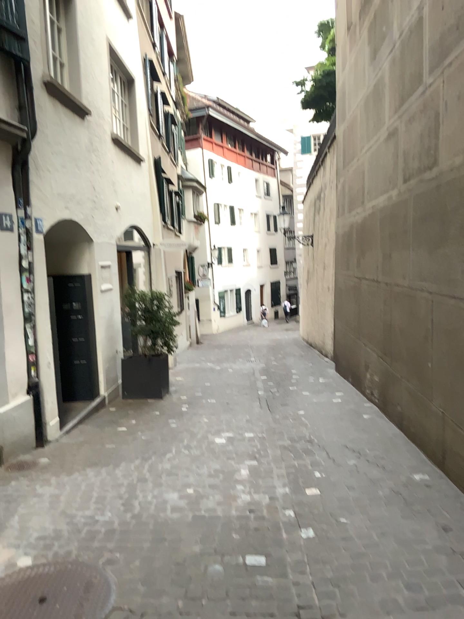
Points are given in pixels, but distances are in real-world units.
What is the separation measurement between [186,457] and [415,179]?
3148 millimetres

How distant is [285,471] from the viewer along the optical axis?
13.8ft

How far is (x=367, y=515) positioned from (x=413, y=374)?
5.47ft

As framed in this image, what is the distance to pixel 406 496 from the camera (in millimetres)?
3607

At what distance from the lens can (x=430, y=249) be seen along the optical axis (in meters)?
4.15

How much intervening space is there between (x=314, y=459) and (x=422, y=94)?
318 centimetres

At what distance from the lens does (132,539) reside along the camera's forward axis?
3125 millimetres

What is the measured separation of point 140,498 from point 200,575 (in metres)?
1.13

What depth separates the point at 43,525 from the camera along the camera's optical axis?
132 inches

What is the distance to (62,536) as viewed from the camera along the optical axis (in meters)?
3.17

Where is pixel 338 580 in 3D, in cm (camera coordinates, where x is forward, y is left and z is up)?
(264, -54, -140)

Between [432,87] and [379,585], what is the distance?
11.4 ft

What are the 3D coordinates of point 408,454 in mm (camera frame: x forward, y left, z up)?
(4422, -1505, -1260)

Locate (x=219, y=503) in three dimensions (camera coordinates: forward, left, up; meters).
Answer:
(3.63, 0.09, -1.38)

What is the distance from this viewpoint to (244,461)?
4.47 m

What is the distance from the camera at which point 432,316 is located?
4148 millimetres

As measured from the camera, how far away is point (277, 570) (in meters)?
2.75
